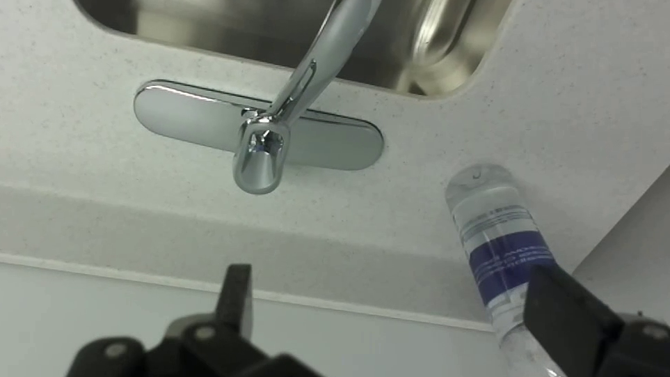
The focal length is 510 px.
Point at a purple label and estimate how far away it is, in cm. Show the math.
Location: (504, 258)
Edge pixels: (475, 279), (544, 241)
Size in the image = sqrt((544 - 475)^2 + (279 - 241)^2) = 79 px
Real size: about 7.1 cm
Distance = focal length * real size / size in the image = 510 * 7.1 / 79 = 45.8 cm
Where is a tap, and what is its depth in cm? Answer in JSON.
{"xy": [259, 157], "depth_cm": 42.7}
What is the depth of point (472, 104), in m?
0.507
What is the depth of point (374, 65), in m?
0.572
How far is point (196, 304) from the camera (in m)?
0.528
